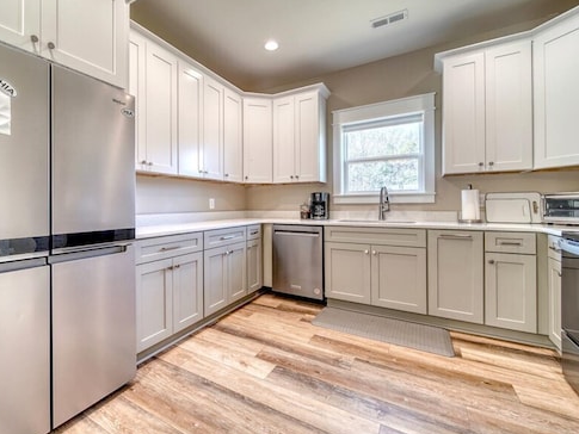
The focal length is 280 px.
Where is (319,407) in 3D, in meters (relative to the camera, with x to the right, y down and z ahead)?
(0.14, 1.02, 1.57)

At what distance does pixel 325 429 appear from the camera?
1417 mm

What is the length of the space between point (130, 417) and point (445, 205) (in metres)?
3.27

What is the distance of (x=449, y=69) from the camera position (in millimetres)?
2795

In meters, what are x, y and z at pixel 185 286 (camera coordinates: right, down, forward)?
(-0.86, 0.56, 2.16)

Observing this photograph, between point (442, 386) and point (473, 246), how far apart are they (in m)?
1.21

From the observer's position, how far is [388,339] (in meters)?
2.41

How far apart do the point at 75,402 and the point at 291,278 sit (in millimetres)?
2178

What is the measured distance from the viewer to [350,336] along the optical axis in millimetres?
2420

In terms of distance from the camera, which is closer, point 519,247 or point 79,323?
point 79,323

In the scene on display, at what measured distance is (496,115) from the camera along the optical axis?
2686 mm

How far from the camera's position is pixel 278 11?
239 centimetres

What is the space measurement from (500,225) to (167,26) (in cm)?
349

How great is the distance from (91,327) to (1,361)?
37 cm

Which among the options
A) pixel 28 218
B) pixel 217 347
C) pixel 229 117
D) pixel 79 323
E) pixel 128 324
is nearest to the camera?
pixel 28 218

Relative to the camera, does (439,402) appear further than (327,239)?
No

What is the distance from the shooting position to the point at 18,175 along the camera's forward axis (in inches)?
40.6

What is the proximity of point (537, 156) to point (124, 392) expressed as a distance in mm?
3538

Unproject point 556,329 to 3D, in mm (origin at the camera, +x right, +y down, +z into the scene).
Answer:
(1847, 784, 2256)

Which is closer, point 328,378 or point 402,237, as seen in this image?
point 328,378

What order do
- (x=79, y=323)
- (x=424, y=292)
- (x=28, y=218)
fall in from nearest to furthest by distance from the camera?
(x=28, y=218)
(x=79, y=323)
(x=424, y=292)

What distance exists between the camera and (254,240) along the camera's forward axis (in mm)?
3156

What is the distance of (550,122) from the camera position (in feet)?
8.15
